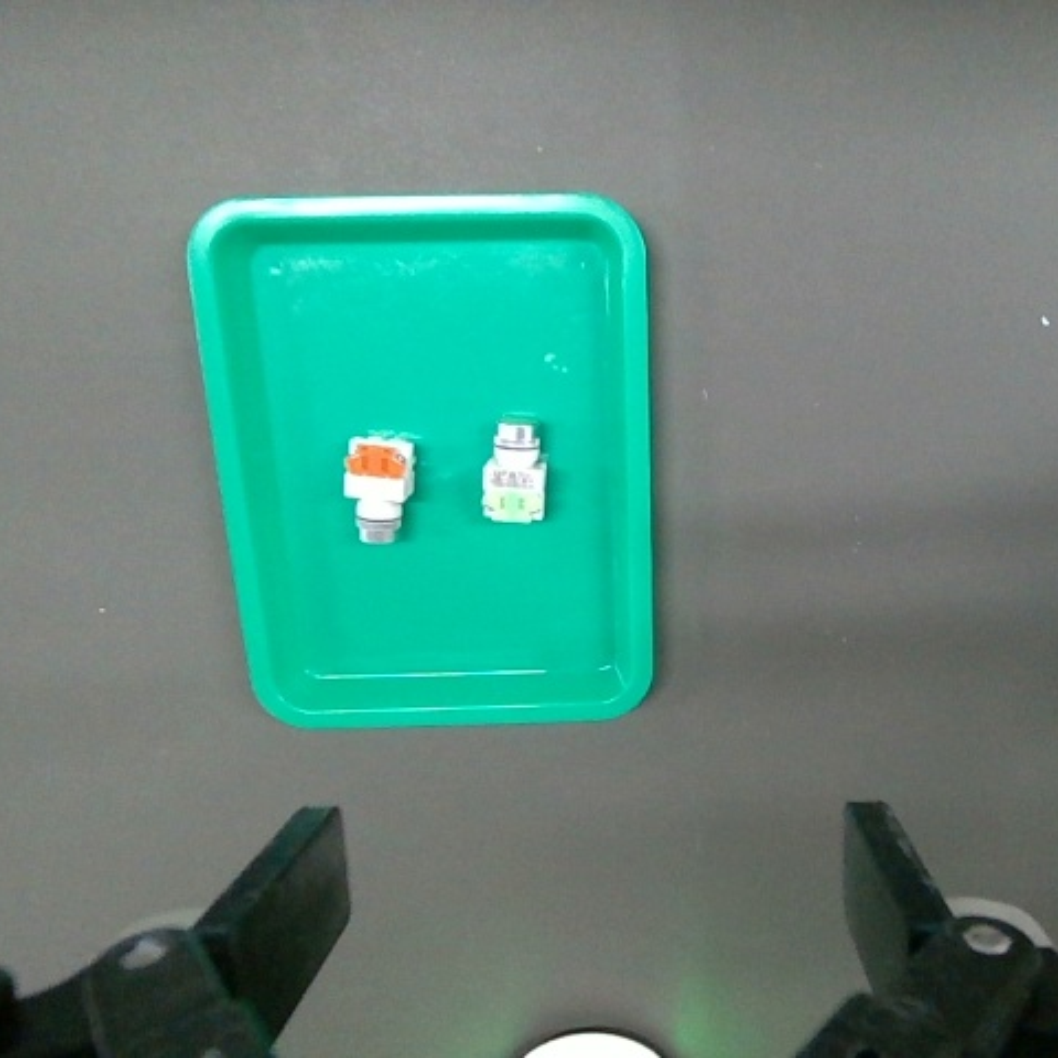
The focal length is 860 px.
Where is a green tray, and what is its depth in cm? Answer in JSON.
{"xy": [422, 320], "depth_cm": 52.6}
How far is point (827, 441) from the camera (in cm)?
55.9
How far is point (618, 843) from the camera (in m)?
0.633
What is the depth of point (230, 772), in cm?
60.5
